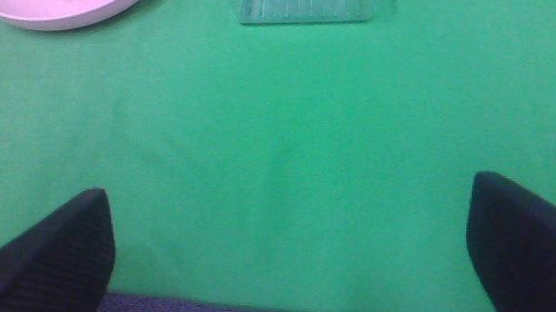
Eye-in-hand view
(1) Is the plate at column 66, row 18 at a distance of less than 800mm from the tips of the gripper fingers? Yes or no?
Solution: yes
